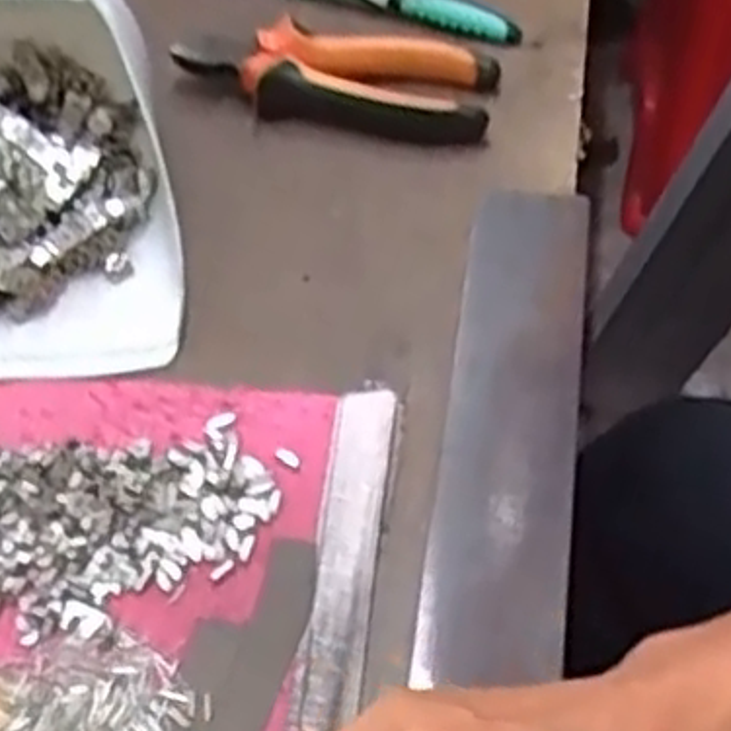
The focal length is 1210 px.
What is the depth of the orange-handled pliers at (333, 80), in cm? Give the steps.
Opposite edges: (170, 55), (484, 107)
Physical size parallel to the image plane ≈ 15.0 cm
Size in pixels = √((484 - 170)² + (107 - 55)²) = 318 px
Depth = focal length · physical size / size in pixels = 1210 · 15.0 / 318 = 57.1 cm
